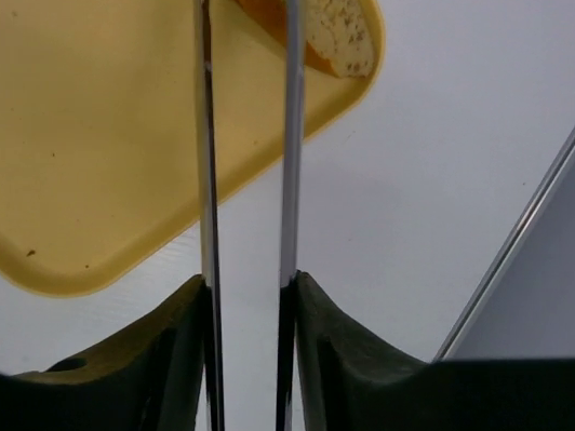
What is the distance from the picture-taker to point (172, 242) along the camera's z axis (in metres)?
0.235

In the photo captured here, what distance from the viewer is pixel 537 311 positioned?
0.360 metres

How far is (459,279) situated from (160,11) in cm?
28.6

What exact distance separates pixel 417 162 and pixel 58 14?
215 millimetres

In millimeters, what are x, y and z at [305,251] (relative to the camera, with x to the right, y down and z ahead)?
(11, 23, 273)

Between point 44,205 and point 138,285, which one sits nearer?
point 44,205

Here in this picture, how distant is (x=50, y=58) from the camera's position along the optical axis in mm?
178

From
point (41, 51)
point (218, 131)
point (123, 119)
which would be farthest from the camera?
point (218, 131)

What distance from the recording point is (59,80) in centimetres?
18.2

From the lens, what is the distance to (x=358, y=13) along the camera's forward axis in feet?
0.721

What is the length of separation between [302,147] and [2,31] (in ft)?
0.490

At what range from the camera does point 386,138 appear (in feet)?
0.868

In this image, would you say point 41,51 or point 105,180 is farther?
point 105,180

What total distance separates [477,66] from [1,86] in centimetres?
26.0

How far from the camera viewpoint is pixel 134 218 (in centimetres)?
22.1

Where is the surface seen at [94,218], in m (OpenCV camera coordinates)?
(-0.098, 0.002, 0.212)

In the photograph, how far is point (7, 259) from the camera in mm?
203

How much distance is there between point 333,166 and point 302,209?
3.1 centimetres

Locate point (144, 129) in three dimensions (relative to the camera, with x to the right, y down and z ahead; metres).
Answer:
(-0.070, -0.042, 0.205)

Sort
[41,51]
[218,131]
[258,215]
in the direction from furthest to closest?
[258,215]
[218,131]
[41,51]

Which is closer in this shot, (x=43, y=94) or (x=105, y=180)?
(x=43, y=94)

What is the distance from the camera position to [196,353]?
96mm

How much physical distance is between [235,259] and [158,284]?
0.153 feet
